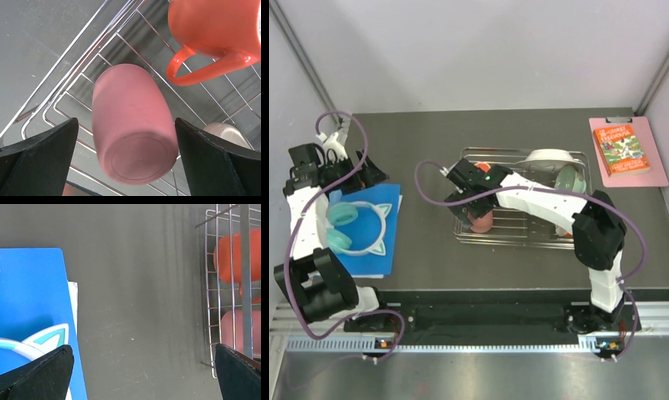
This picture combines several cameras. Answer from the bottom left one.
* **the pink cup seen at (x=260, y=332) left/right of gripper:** right
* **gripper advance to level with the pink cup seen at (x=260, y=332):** 0.134 m
